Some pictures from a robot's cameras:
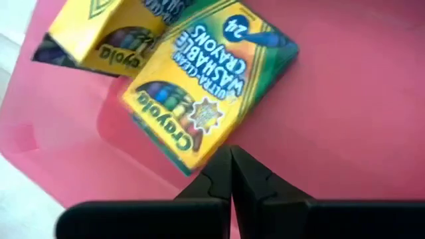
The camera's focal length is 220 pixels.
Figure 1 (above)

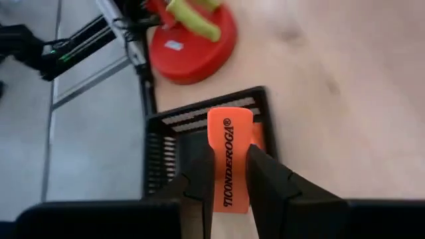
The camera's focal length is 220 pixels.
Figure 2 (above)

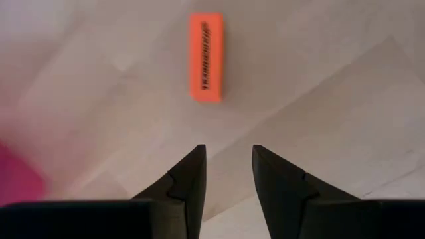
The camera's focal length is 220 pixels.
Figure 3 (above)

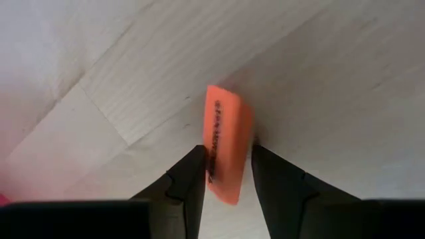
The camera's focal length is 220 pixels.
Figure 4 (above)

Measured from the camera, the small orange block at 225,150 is 10 cm away.
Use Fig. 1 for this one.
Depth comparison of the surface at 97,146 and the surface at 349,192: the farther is the surface at 97,146.
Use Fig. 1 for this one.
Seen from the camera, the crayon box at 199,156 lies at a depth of 12 cm.
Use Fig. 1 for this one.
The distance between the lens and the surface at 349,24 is 13 cm.
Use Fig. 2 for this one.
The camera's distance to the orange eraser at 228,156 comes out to 10 cm.
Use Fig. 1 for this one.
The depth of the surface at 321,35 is 14 cm.
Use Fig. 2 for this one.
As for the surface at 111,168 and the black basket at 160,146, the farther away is the surface at 111,168.
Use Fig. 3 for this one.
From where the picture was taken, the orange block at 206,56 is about 14 cm away.
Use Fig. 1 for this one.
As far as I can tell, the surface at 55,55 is 12 cm from the camera.
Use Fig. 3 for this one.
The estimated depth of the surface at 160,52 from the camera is 15 cm.
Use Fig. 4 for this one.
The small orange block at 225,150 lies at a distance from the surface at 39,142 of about 13 cm.
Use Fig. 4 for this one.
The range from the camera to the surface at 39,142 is 14 cm.
